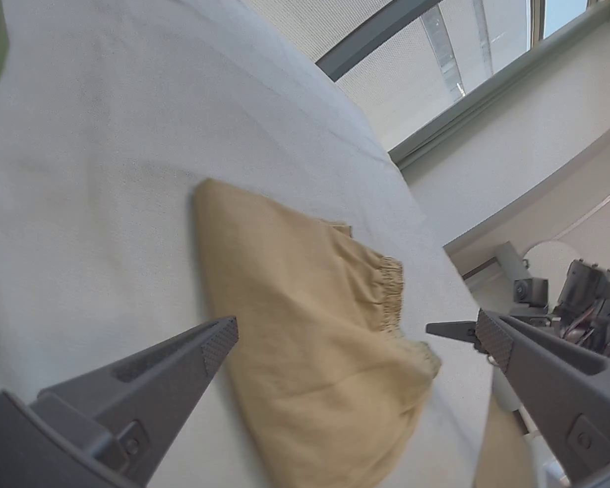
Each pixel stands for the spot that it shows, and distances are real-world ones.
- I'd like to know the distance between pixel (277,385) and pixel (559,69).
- 2.584 m
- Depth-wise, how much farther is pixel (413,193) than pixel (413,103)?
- 0.351 m
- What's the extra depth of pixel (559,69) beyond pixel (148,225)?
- 0.906 m
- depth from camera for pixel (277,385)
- 0.149 m
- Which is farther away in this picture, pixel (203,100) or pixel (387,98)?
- Pixel (387,98)
